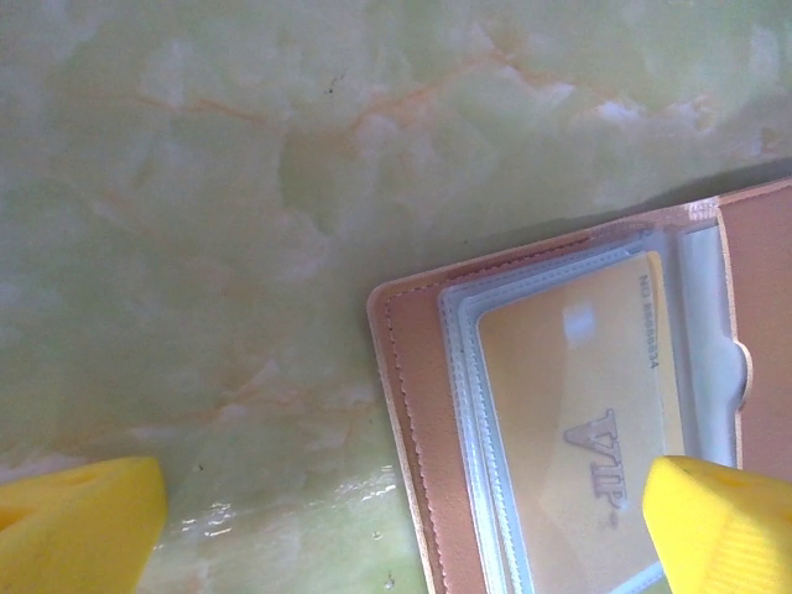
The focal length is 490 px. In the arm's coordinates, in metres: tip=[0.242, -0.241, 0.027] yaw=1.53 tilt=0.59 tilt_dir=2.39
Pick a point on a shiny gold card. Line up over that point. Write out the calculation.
Shiny gold card: at (578, 358)
Spot straight below the gripper: (374, 424)
Offset right in the picture ≈ 0.051 m
Offset up in the picture ≈ 0.013 m
Picture right, in the arm's axes = (cos(yaw), sin(yaw)) = (cos(1.53), sin(1.53)) = (0.041, 0.999)
Picture up, in the arm's axes = (-sin(yaw), cos(yaw)) = (-0.999, 0.041)
Move = offset right · picture right + offset up · picture up = 0.051 · (0.041, 0.999) + 0.013 · (-0.999, 0.041) = (-0.011, 0.051) m
New position = tip + move = (0.242, -0.241) + (-0.011, 0.051) = (0.231, -0.190) m
Distance to move = √((-0.011)² + 0.051²) = 0.052 m
Lined up to begin with (within 0.02 m)? 0.052 ≥ 0.02, so no
